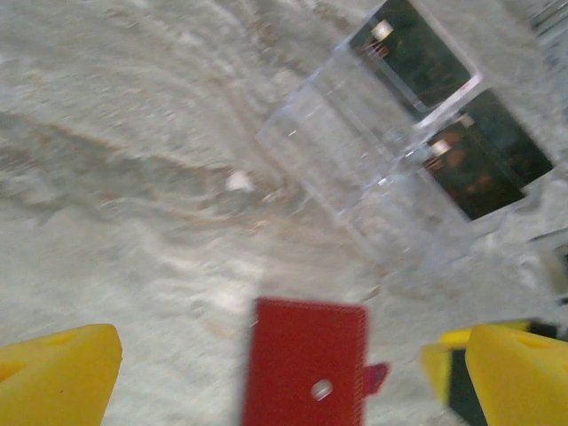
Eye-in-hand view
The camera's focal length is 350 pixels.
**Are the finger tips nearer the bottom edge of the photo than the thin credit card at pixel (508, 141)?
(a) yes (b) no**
a

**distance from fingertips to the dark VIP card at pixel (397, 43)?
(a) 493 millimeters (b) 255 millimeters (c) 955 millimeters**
b

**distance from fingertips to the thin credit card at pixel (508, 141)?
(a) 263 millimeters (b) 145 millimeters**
a

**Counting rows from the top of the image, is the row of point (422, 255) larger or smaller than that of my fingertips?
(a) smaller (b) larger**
a

